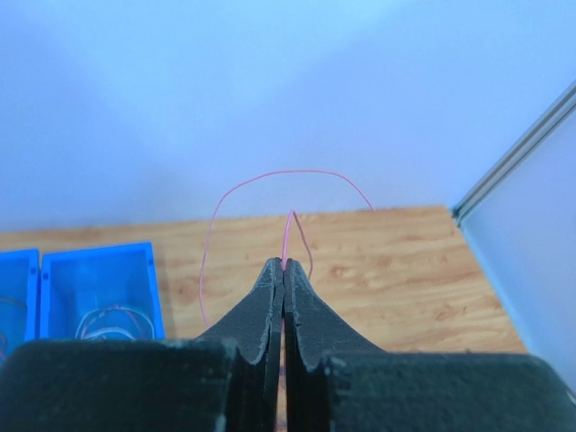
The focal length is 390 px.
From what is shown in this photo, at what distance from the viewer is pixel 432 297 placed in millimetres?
828

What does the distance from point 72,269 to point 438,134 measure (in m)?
0.694

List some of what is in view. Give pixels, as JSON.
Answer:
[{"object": "single pink wire", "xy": [284, 171]}]

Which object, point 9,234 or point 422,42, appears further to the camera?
point 9,234

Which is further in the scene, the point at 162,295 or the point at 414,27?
the point at 162,295

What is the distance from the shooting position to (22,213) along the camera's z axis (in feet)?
2.145

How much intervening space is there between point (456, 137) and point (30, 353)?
0.858m

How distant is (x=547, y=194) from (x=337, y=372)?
0.955 meters

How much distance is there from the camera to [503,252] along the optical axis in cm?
91.7

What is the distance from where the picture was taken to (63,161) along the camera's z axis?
0.585m

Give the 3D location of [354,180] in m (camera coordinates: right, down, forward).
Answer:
(0.139, -0.075, 0.820)

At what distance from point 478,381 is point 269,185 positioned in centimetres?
73.7

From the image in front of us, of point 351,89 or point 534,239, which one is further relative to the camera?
point 534,239

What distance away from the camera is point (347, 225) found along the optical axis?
0.888 m

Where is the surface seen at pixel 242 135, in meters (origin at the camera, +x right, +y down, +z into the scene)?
(-0.074, -0.131, 0.636)

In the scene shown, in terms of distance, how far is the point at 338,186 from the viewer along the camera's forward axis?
0.827 metres

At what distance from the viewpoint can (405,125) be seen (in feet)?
2.361

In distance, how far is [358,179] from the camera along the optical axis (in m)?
0.824
